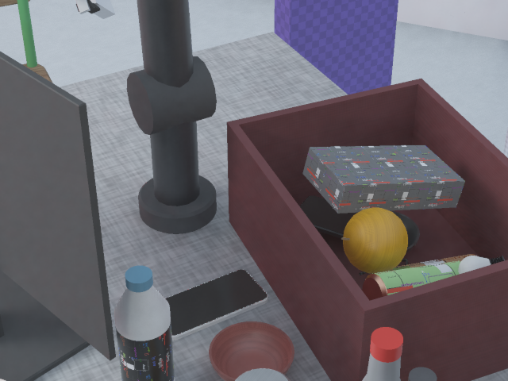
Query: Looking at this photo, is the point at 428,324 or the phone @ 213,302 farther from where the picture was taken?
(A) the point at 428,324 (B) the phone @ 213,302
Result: B
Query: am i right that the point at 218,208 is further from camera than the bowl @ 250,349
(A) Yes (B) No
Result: A
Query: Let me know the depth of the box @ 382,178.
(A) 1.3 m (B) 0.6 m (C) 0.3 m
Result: A
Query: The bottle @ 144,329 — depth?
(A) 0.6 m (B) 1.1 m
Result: B
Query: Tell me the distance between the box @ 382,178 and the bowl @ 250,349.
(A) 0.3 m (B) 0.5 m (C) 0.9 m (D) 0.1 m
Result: A
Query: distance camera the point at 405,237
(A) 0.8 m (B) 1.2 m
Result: B
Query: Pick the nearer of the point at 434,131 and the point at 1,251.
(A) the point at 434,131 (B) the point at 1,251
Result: B
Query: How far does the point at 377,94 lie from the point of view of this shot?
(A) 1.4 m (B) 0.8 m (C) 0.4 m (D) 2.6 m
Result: A
